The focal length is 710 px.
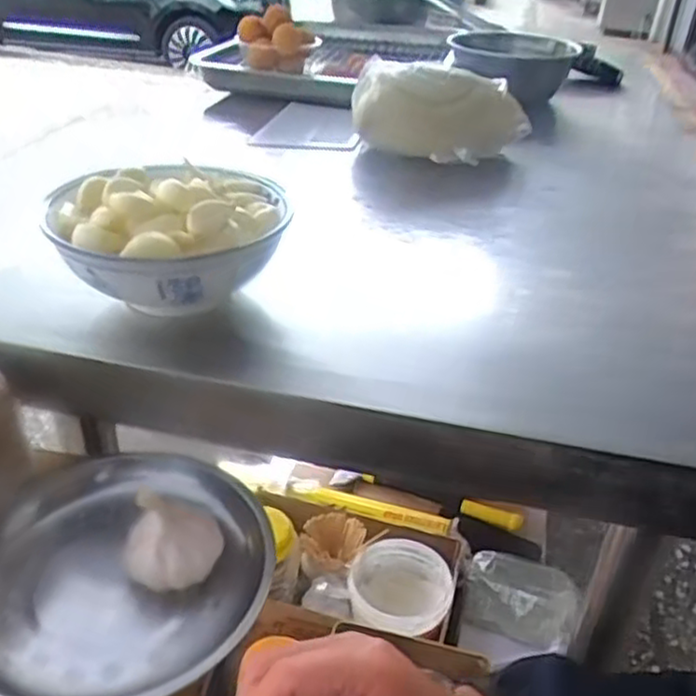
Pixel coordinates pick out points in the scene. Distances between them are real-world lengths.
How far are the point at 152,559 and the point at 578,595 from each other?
0.686 metres

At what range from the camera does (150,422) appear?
45.5cm

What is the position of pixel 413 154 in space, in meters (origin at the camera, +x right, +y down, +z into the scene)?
(0.072, -0.211, 0.778)

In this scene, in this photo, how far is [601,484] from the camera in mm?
395

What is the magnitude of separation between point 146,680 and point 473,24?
44.46 inches

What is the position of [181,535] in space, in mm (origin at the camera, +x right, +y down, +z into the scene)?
(-97, 109, 416)

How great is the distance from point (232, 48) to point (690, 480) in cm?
83.8

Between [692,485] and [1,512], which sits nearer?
[692,485]

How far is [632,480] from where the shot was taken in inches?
15.25

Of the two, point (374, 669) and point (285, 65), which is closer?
point (374, 669)

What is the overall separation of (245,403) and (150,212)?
0.128m

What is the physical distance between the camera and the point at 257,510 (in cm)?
46.2

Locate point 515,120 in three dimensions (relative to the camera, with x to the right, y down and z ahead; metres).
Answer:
(0.181, -0.245, 0.769)

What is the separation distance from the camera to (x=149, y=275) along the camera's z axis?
16.20 inches

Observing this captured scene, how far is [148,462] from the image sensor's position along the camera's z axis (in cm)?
47.2

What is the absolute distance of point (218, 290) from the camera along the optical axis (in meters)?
0.438

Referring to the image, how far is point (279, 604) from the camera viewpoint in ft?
2.810

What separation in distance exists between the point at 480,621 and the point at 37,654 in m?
0.612

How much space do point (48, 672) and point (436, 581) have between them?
25.31 inches

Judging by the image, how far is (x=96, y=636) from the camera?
0.397m

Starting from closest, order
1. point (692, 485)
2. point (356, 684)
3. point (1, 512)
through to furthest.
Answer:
point (356, 684) < point (692, 485) < point (1, 512)

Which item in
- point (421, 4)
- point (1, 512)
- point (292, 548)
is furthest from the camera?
point (421, 4)
